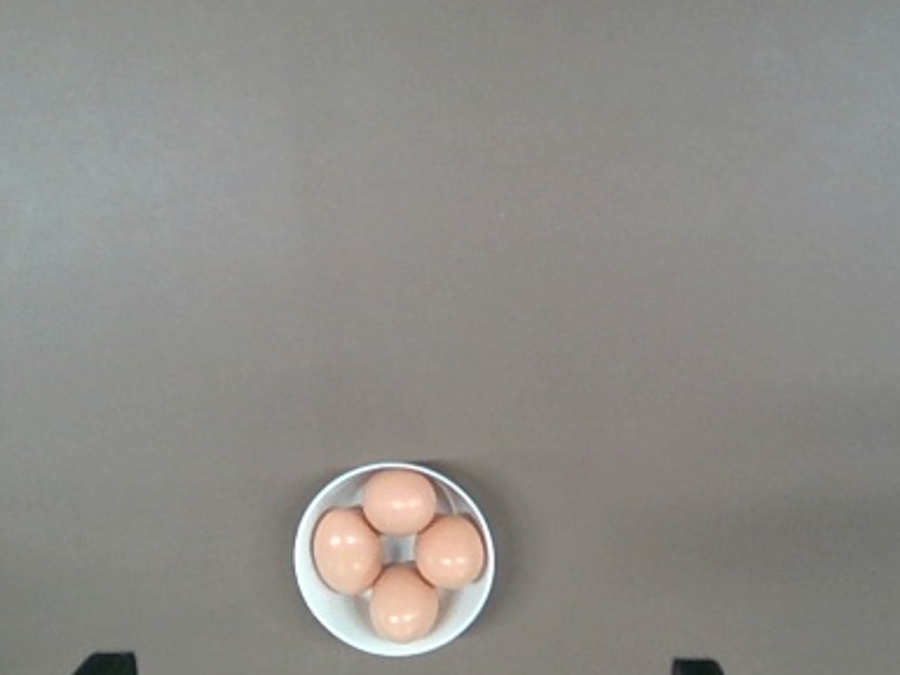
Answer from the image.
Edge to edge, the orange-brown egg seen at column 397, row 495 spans 1.6 in.
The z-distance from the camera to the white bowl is 21.7 in.
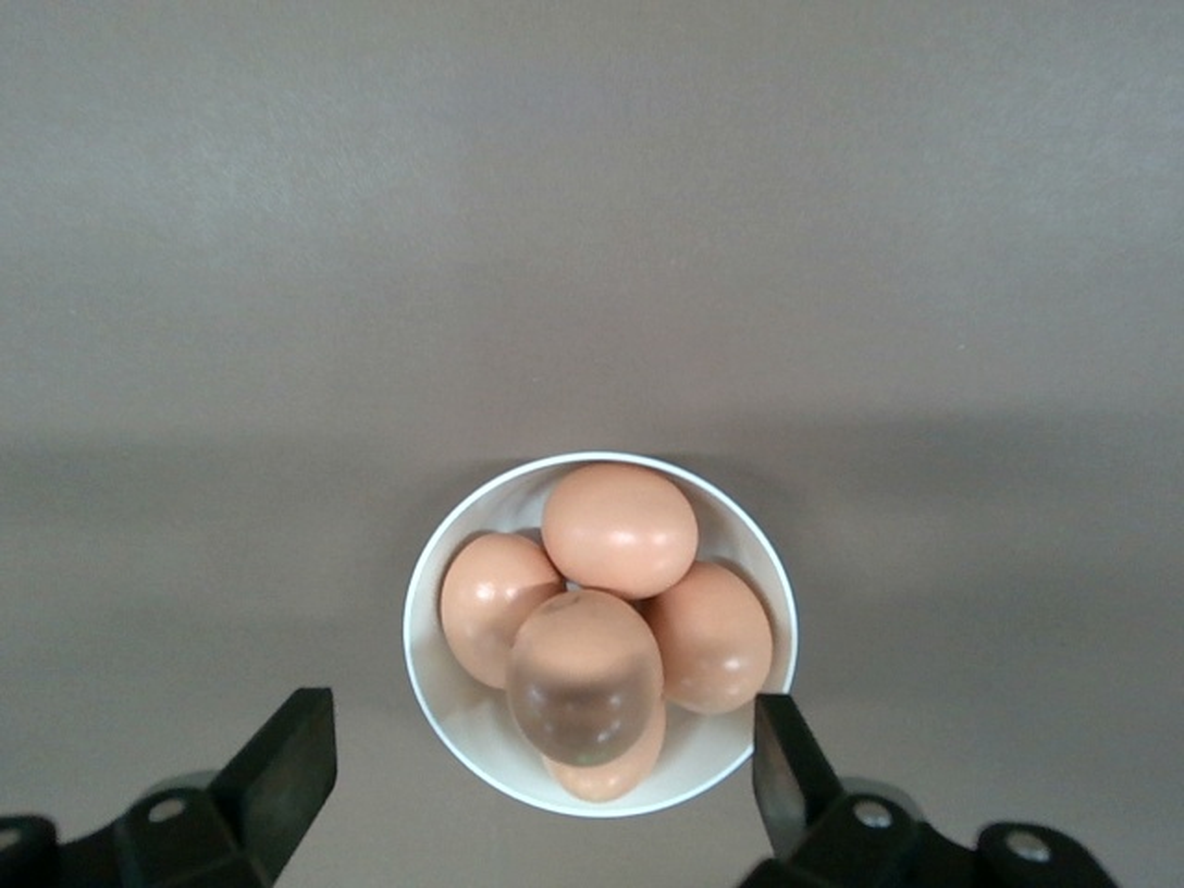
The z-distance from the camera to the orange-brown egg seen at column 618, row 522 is 7.9 in.
